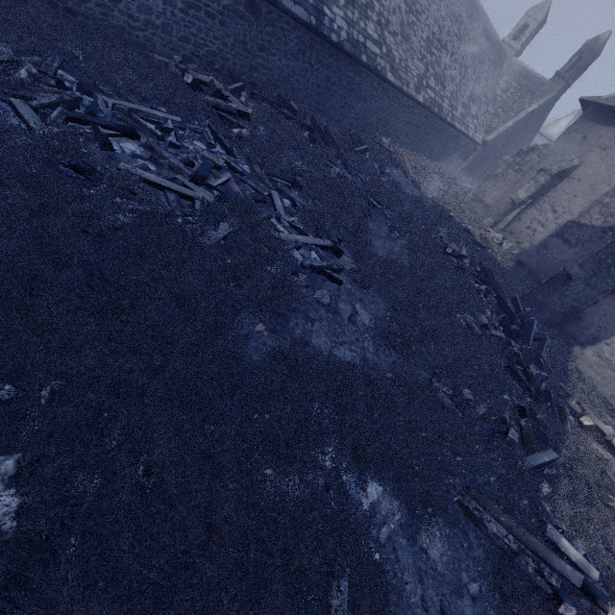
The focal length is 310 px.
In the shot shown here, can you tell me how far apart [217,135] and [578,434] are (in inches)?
446

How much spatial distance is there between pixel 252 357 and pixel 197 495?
1.84 meters

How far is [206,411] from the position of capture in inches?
131

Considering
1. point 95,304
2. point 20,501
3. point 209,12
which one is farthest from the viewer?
point 209,12

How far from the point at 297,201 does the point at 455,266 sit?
628 cm

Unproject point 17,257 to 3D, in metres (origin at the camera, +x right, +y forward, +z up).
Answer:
(-3.13, 3.32, 0.55)

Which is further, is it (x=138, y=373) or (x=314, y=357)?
(x=314, y=357)

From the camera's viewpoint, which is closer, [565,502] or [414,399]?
[414,399]

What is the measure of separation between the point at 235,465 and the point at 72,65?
8968 millimetres

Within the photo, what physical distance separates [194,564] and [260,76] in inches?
534

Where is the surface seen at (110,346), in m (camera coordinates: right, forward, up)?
(-2.01, 3.15, -0.40)

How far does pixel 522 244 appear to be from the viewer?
1728 centimetres

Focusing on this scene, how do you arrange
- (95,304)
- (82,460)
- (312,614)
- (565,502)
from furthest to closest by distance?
(565,502) > (95,304) > (312,614) > (82,460)

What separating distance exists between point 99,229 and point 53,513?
11.1 feet

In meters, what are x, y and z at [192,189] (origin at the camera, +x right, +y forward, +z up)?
(-2.18, 5.84, 2.24)

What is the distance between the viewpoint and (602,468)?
686cm

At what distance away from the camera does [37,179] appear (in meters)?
3.94

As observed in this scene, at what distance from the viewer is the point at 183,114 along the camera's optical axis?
7590 mm

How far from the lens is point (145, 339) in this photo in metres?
3.52

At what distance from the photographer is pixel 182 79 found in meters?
8.63

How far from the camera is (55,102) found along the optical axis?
533 cm

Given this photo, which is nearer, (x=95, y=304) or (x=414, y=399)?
(x=95, y=304)

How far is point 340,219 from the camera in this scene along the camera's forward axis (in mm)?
7820
